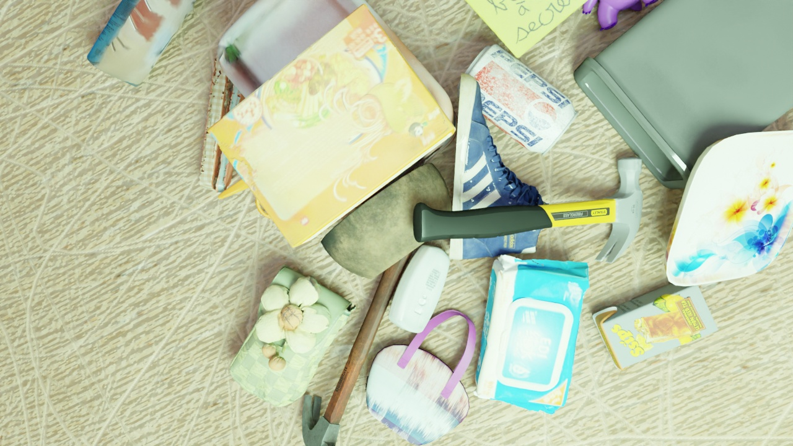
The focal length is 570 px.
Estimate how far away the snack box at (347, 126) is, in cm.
57.0
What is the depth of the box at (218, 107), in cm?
76.5
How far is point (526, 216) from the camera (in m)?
0.630
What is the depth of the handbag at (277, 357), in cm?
73.4
